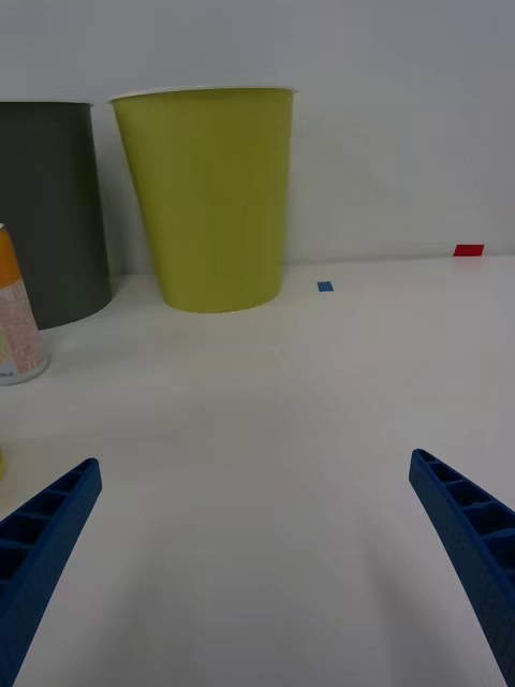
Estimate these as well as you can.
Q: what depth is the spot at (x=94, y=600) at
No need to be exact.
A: It's 20 centimetres away.
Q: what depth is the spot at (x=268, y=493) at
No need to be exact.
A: It's 25 centimetres away.
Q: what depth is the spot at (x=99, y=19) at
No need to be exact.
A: It's 51 centimetres away.
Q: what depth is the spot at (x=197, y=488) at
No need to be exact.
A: It's 26 centimetres away.
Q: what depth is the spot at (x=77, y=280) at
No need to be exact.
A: It's 49 centimetres away.
